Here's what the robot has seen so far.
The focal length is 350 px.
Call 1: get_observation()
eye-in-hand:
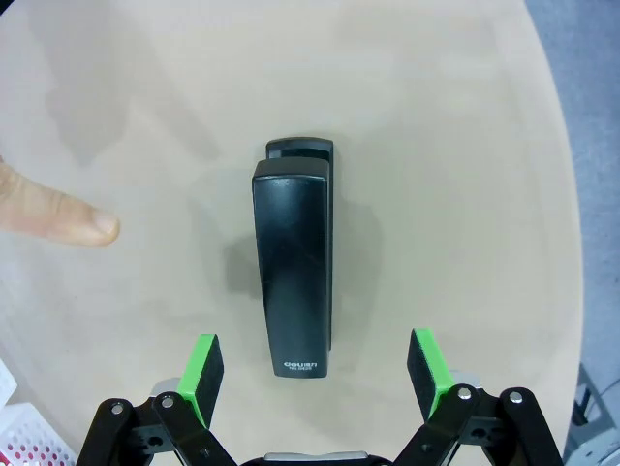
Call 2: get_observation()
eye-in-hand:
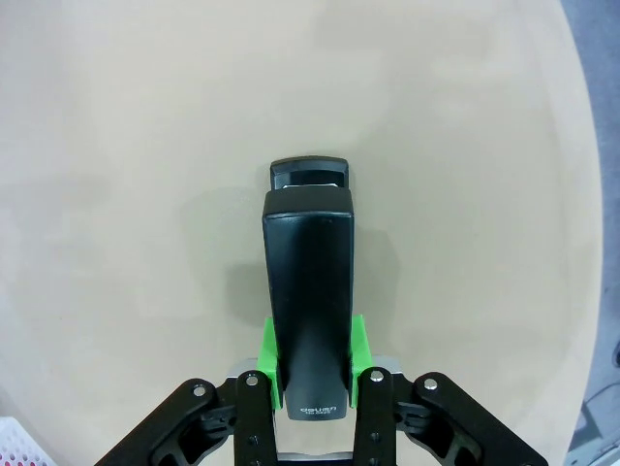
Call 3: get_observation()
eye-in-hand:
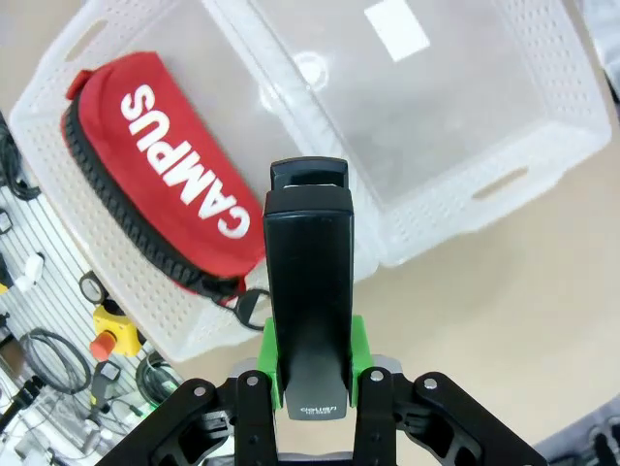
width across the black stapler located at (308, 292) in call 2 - 25 mm.
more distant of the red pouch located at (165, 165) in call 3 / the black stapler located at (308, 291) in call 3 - The red pouch.
